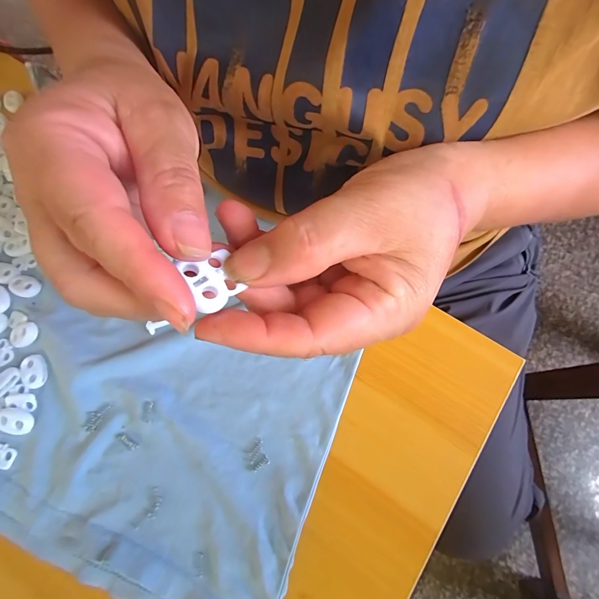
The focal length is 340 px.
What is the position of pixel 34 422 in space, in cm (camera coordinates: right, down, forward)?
(-16.8, 7.8, 21.4)

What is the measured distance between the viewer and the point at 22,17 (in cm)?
116.2

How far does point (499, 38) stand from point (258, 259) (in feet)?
0.442

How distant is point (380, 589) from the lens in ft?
0.594

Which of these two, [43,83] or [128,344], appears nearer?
[128,344]

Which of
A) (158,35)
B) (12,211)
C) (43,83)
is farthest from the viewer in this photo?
(43,83)

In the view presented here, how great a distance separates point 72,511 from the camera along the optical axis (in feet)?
0.651

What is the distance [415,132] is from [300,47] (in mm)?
67

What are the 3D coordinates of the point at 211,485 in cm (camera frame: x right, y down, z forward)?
(-5.2, 10.9, 19.8)

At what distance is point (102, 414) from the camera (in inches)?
8.36

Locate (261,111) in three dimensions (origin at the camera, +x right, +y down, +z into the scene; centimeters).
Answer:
(-1.9, -9.7, 17.3)

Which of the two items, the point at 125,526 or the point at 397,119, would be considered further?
the point at 125,526

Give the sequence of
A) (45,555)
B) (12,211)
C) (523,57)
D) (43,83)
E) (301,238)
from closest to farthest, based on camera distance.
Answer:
(301,238)
(523,57)
(45,555)
(12,211)
(43,83)

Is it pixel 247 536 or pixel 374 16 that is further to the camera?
pixel 247 536

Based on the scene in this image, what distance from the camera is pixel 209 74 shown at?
0.174 metres

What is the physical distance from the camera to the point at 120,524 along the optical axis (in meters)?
0.196

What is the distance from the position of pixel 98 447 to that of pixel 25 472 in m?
0.047

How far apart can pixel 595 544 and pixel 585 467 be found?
13.2 cm

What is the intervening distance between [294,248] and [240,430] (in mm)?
140

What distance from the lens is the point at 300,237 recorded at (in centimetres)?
11.7

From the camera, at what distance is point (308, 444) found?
0.667 ft

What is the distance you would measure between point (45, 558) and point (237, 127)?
270 mm

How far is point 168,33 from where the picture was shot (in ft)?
0.558
